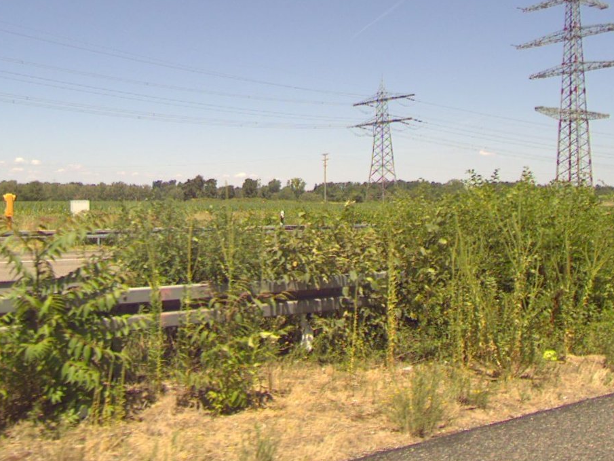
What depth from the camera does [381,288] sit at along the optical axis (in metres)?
6.08

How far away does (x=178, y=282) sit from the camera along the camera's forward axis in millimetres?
4371

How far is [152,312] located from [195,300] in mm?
560

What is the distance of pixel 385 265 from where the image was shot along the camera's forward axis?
6258 mm

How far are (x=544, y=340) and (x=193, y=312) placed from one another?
294 centimetres

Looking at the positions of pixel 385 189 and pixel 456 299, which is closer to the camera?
pixel 456 299

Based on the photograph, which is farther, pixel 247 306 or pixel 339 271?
pixel 339 271

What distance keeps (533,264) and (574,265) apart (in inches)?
17.5

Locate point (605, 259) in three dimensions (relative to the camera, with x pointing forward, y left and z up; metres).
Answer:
(7.47, -2.97, -0.26)

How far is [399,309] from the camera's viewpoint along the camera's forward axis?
620cm

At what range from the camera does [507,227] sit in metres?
6.31

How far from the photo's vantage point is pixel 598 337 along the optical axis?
699 cm

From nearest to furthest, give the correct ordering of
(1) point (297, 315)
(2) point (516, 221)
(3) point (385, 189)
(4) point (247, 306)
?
(4) point (247, 306) → (1) point (297, 315) → (2) point (516, 221) → (3) point (385, 189)

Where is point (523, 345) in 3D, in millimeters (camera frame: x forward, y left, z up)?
(5763, -1676, -868)

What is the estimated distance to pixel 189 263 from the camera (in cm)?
520

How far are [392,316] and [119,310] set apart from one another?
100 inches

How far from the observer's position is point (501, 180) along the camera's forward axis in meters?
7.95

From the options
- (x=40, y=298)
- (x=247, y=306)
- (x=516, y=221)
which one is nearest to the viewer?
(x=40, y=298)

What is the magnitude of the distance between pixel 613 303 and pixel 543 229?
1.11m

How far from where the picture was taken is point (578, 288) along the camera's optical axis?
690 centimetres

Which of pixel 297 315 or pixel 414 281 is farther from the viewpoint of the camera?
pixel 414 281

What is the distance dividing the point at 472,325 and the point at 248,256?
198 cm

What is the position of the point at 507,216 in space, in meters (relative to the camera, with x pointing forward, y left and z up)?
(6.81, -1.87, 0.14)
